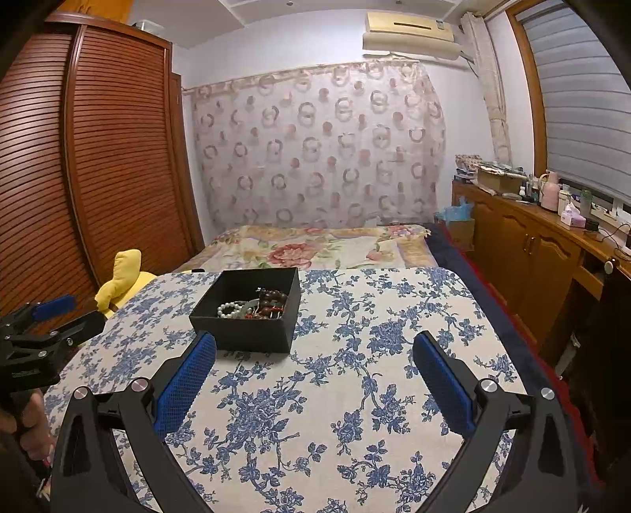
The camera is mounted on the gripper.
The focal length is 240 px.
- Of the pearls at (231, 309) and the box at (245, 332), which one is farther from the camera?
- The pearls.
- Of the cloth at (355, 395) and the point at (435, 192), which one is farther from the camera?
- The point at (435, 192).
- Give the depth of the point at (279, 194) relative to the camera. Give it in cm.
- 215.3 cm.
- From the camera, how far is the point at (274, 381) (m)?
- 0.252 m.
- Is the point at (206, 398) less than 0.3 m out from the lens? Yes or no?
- Yes.
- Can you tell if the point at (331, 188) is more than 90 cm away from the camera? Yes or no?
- Yes.
